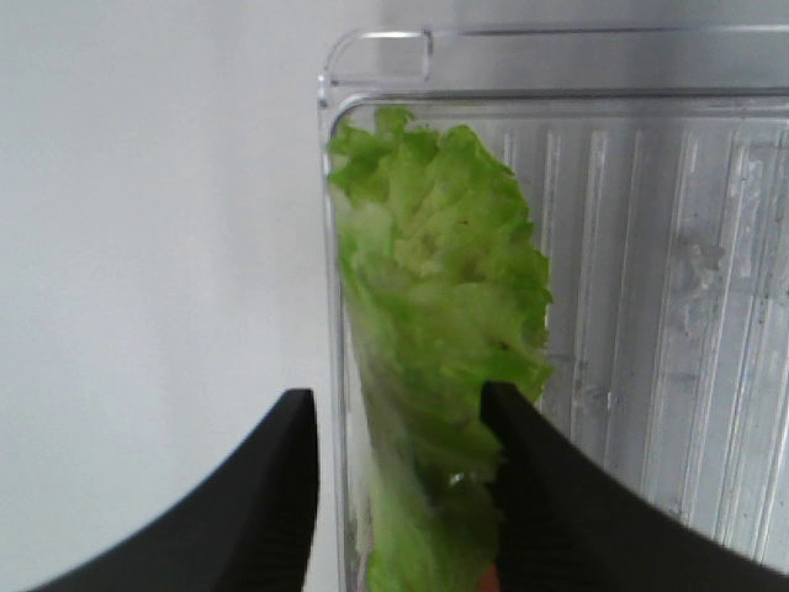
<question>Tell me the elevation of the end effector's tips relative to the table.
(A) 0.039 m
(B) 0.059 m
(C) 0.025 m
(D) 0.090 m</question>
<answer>B</answer>
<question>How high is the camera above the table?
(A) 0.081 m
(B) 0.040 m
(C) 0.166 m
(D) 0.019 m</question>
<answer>C</answer>
